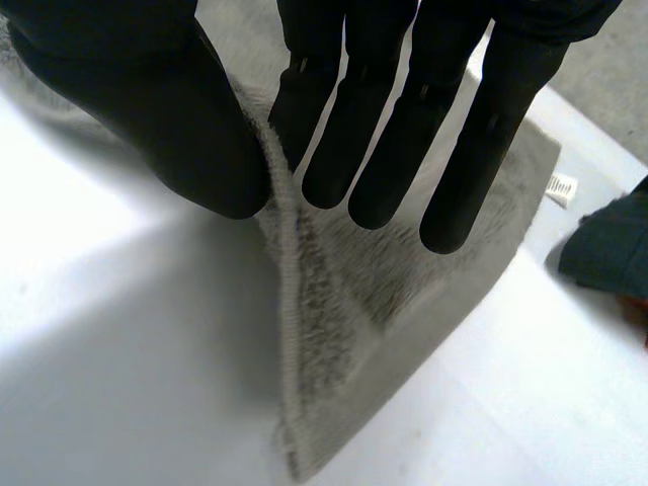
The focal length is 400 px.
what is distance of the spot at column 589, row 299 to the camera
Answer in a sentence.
Its depth is about 24.6 cm.
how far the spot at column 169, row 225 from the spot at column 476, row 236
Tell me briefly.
approx 17.3 cm
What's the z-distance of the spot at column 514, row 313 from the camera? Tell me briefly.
Roughly 21.0 cm.
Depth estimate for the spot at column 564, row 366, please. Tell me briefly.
Roughly 20.1 cm from the viewpoint.
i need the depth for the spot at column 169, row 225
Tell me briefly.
Somewhere near 15.0 cm.
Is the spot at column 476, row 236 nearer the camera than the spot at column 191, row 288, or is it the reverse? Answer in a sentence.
That's the spot at column 191, row 288.
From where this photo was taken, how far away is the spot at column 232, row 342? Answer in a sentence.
That's 13.7 cm.
